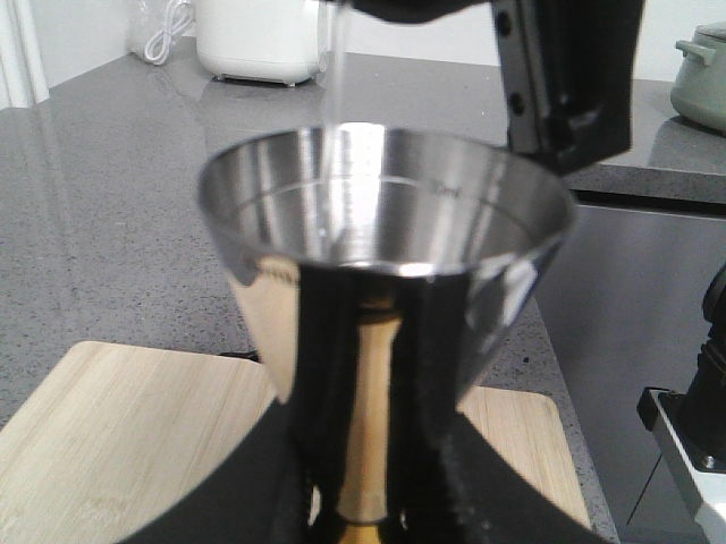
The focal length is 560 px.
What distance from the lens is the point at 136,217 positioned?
50.8 centimetres

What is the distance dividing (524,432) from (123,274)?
308 mm

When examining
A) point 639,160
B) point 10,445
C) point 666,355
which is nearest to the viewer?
point 10,445

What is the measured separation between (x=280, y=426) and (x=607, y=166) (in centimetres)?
74.4

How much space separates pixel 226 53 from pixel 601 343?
74.8cm

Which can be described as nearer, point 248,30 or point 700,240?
point 700,240

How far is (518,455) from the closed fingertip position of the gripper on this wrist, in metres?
0.197

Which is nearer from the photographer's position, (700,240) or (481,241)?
(481,241)

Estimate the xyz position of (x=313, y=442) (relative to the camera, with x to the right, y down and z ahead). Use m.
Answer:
(-0.007, 0.025, 0.074)

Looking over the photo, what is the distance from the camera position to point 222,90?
2.959ft

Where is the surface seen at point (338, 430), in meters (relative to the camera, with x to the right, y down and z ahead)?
(-0.003, 0.022, 0.069)

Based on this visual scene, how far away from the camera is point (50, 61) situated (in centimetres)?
81.9

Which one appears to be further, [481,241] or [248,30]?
[248,30]

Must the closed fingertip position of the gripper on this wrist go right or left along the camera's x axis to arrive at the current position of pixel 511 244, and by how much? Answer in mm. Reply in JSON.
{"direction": "right", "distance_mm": 25}

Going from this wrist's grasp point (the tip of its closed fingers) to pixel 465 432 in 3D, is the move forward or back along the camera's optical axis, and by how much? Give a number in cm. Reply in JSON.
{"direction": "back", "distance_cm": 2.9}

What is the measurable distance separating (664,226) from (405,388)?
31.85 inches

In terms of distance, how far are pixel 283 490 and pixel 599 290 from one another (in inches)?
32.85

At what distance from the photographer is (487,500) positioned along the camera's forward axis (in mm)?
70

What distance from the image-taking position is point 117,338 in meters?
0.364

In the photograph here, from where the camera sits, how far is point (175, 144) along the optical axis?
0.677 meters

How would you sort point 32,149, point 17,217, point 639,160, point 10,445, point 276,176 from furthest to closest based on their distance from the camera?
point 639,160 > point 32,149 > point 17,217 > point 10,445 > point 276,176

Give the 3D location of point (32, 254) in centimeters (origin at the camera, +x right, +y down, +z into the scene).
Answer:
(-25.8, 0.4, 44.0)

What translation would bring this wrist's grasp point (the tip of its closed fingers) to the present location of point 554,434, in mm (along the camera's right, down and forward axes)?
(100, 65, 180)

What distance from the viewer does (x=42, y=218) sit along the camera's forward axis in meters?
0.491

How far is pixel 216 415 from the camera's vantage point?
291 millimetres

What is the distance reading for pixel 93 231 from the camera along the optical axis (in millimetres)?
479

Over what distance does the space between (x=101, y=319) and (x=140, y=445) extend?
137 mm
